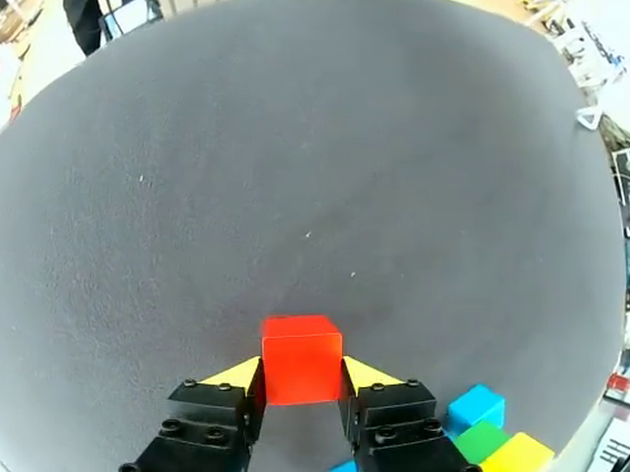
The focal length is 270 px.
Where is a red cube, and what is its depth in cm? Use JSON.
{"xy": [301, 360], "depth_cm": 9.7}
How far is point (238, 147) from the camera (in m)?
0.12
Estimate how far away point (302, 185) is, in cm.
13.1
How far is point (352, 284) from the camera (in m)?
0.14
